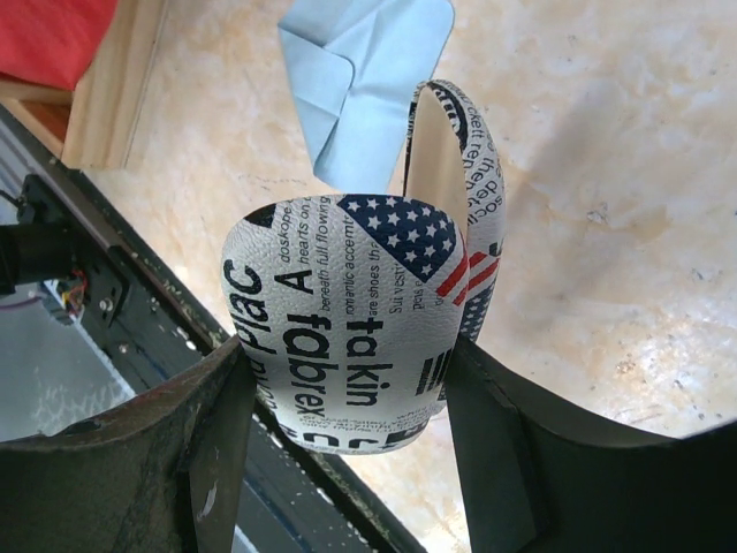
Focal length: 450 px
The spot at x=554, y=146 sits 254 millimetres from the camera.
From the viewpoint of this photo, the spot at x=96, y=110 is 384 millimetres away.
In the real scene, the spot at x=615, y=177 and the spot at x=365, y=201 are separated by 205 millimetres, point to point.
